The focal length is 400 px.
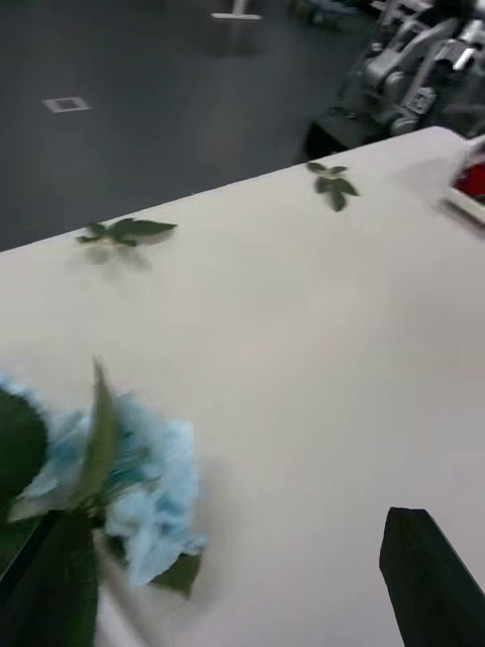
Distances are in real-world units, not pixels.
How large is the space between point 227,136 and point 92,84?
0.913 m

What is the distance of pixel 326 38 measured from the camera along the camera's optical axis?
4283mm

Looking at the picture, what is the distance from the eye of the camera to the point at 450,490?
1.434 feet

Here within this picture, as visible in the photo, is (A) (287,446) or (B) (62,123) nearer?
(A) (287,446)

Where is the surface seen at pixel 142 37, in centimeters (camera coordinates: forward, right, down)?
(310.3, -77.0, -226.7)

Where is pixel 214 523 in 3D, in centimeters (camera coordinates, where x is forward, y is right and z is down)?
(36.3, -2.4, 18.4)

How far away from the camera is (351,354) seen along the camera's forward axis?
529 mm

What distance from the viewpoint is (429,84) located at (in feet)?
6.225

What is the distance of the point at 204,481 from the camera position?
1.262ft

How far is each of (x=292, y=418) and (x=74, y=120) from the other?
2.319m

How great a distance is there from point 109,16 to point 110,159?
2.090 m

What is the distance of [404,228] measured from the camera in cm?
75.9

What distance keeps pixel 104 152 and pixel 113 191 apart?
1.115 feet

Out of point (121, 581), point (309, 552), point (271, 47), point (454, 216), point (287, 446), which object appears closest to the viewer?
point (121, 581)

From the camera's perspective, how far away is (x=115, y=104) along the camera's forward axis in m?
2.377

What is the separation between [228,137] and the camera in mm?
2462

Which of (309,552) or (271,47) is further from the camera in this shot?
(271,47)

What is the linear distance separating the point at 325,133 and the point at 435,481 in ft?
7.721

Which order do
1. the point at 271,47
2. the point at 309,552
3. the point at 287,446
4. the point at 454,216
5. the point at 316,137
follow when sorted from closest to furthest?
the point at 309,552 < the point at 287,446 < the point at 454,216 < the point at 316,137 < the point at 271,47

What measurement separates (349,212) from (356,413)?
428 mm

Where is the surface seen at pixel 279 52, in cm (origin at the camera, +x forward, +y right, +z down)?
(367.9, 36.7, -255.3)

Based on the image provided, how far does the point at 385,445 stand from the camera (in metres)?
0.454

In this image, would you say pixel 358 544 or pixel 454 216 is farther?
pixel 454 216
